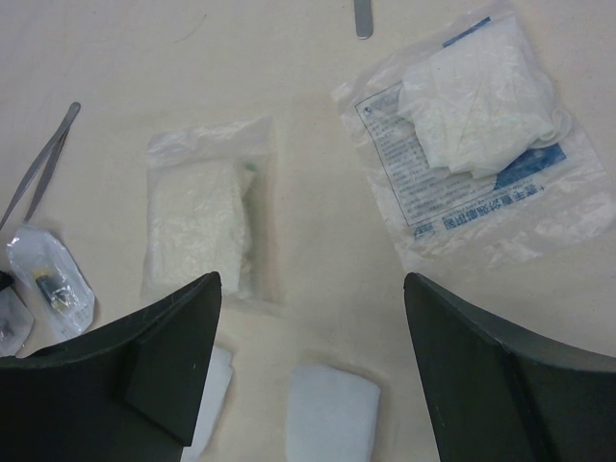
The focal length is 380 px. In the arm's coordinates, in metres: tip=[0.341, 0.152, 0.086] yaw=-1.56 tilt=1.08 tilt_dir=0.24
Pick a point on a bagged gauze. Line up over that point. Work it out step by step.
Bagged gauze: at (477, 100)
Spot straight below the gripper: (362, 286)
Gap right in the picture ≈ 0.066 m
Gap up in the picture ≈ 0.089 m
Picture right, in the arm's axes = (cos(yaw), sin(yaw)) = (cos(-1.56), sin(-1.56)) = (0.011, -1.000)
Picture up, in the arm's axes = (-sin(yaw), cos(yaw)) = (1.000, 0.011)
Move = gap right · picture right + gap up · picture up = 0.066 · (0.011, -1.000) + 0.089 · (1.000, 0.011) = (0.090, -0.065) m
Target = tip + move = (0.341, 0.152) + (0.090, -0.065) = (0.431, 0.087) m
Length of the move = √(0.090² + (-0.065)²) = 0.111 m
Lined up to begin with (within 0.02 m)? 0.111 ≥ 0.02, so no
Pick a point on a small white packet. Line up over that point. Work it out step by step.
Small white packet: at (43, 265)
Spot straight below the gripper: (362, 286)
Gap right in the picture ≈ -0.278 m
Gap up in the picture ≈ 0.021 m
Picture right, in the arm's axes = (cos(yaw), sin(yaw)) = (cos(-1.56), sin(-1.56)) = (0.011, -1.000)
Picture up, in the arm's axes = (-sin(yaw), cos(yaw)) = (1.000, 0.011)
Move = gap right · picture right + gap up · picture up = -0.278 · (0.011, -1.000) + 0.021 · (1.000, 0.011) = (0.018, 0.278) m
Target = tip + move = (0.341, 0.152) + (0.018, 0.278) = (0.359, 0.430) m
Length of the move = √(0.018² + 0.278²) = 0.279 m
Lined up to begin with (within 0.02 m)? 0.279 ≥ 0.02, so no
